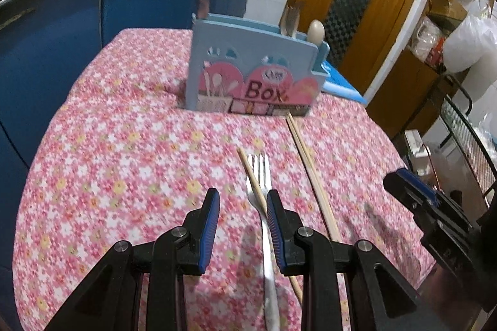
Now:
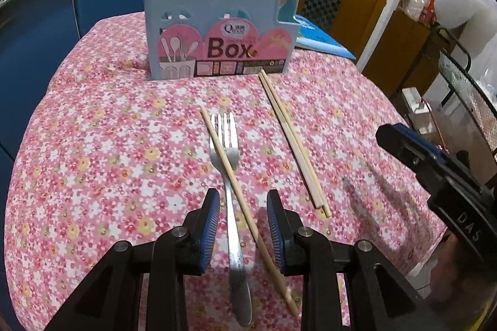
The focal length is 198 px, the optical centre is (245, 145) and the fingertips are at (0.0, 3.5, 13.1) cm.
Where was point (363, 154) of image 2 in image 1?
[370, 197]
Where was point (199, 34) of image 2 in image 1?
[241, 75]
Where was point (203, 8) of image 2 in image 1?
[249, 51]
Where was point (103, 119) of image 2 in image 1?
[139, 144]
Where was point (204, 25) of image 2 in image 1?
[248, 67]
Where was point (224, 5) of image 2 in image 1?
[268, 50]
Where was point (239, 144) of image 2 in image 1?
[272, 185]
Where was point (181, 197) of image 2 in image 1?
[224, 230]
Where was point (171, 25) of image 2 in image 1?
[216, 61]
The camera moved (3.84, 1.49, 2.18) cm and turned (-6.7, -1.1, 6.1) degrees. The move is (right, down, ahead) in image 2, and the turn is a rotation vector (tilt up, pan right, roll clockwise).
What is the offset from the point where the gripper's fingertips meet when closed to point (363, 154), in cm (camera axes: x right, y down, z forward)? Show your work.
Match in image 1: (370, 197)
Lens distortion: too large to triangulate
Depth ≈ 19.3 cm
Right of the camera ≈ 13.1 cm
Down from the camera ≈ 1.0 cm
From the fingertips = (right, down, depth) - fingertips = (13.1, 1.0, 19.3) - (0.0, 3.5, 13.1) = (13.1, -2.5, 6.2) cm
Between the fingers? no
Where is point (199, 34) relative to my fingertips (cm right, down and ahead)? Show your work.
Match in image 1: (241, 75)
Lens distortion: too large to triangulate
Depth ≈ 18.2 cm
Right of the camera ≈ -4.9 cm
Down from the camera ≈ -11.8 cm
From the fingertips = (right, down, depth) - fingertips = (-4.9, -11.8, 18.2) - (0.0, 3.5, 13.1) = (-4.9, -15.3, 5.1) cm
Between the fingers? no
